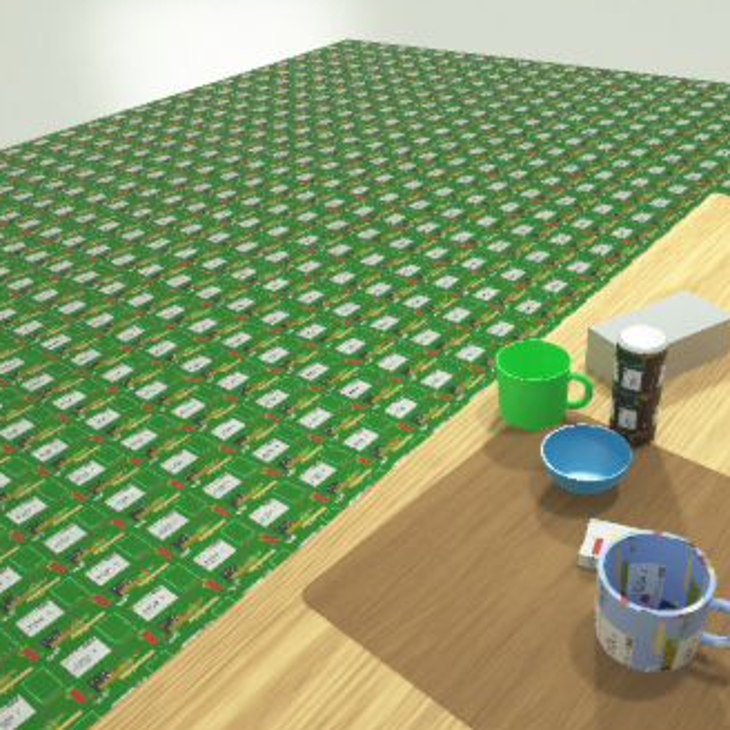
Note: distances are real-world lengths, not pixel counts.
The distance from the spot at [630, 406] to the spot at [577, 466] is 88 mm.
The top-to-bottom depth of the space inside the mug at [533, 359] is 68 mm.
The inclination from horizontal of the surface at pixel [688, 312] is 0 deg.
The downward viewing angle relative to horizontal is 33 deg.
